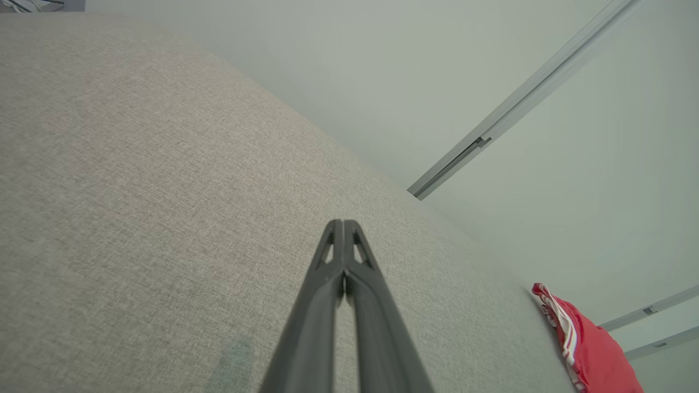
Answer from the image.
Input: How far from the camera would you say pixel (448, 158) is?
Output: About 0.749 m.
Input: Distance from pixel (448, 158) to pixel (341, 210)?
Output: About 0.554 m.
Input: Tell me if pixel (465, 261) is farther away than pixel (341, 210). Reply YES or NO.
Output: YES.
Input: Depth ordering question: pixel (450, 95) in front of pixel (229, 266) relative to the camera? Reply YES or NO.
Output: NO.
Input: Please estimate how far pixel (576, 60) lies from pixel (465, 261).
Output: About 0.564 m.
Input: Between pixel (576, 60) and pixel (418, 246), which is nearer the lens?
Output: Pixel (418, 246).
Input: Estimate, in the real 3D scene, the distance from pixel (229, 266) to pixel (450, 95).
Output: About 0.655 m.
